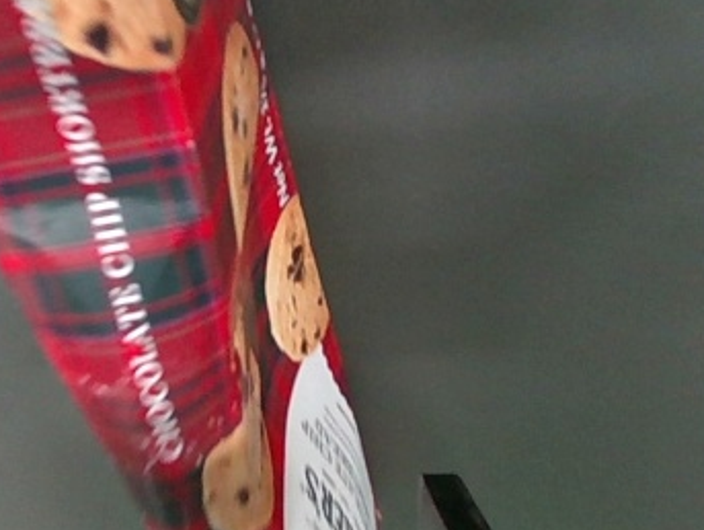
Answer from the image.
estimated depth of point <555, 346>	9.8 in.
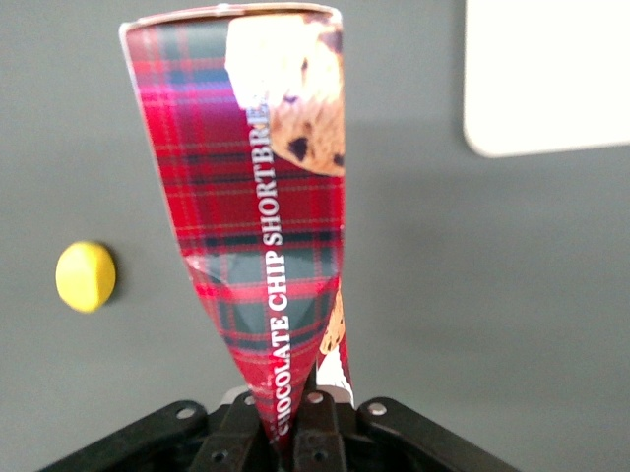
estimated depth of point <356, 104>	14.3 in.
